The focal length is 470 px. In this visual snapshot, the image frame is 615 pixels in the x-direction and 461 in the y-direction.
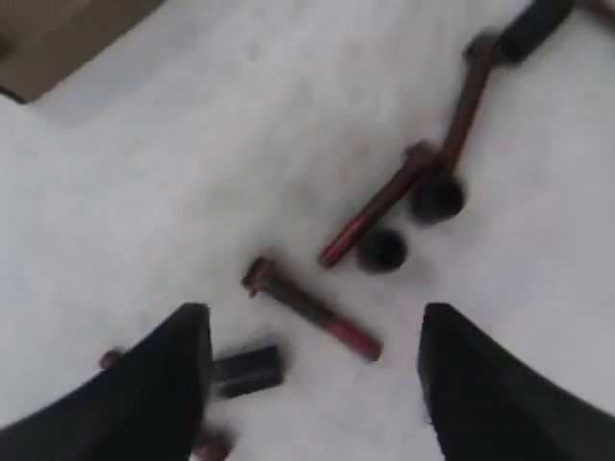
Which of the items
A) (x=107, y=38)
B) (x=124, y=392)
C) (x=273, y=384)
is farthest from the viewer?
(x=107, y=38)

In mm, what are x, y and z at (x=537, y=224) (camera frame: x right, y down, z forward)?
(113, 7, 237)

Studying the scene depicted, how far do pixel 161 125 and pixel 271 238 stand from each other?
0.08 m

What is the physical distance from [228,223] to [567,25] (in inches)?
7.86

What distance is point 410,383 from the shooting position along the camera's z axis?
0.23 metres

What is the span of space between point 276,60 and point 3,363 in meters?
0.20

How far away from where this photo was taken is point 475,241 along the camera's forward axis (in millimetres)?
235

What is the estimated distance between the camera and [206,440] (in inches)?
8.51

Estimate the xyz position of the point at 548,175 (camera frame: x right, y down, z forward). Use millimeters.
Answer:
(120, -17, 239)

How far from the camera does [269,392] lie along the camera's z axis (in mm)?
226

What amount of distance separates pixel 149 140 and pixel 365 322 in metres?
0.14

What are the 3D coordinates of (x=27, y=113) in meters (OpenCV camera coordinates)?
(-0.141, -0.048, 0.241)

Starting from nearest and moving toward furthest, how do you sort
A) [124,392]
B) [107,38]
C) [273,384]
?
[124,392]
[273,384]
[107,38]

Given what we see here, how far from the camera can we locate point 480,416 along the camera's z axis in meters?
0.09

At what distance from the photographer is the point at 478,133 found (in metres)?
0.24

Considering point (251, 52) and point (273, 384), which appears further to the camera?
point (251, 52)

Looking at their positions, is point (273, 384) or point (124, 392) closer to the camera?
point (124, 392)

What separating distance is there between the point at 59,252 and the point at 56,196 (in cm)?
2.8

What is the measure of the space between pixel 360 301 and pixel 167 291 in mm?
94

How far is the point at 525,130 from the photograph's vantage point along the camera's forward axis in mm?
240

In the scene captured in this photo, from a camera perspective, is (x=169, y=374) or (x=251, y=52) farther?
(x=251, y=52)

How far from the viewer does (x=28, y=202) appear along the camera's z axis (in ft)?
0.77

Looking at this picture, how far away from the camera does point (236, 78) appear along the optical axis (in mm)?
243
